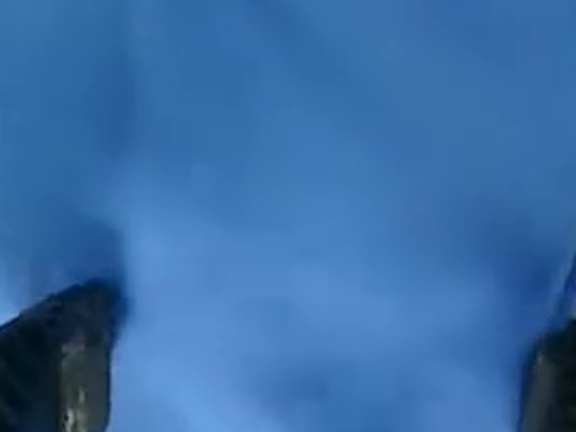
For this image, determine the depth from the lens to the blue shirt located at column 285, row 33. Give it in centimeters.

~11.8 cm

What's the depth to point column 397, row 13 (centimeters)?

~11.6 cm

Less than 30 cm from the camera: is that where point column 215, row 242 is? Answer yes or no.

yes

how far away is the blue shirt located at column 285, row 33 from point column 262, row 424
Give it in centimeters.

~6.0 cm

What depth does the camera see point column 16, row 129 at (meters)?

~0.127 m

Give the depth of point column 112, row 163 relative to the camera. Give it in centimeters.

~12.9 cm

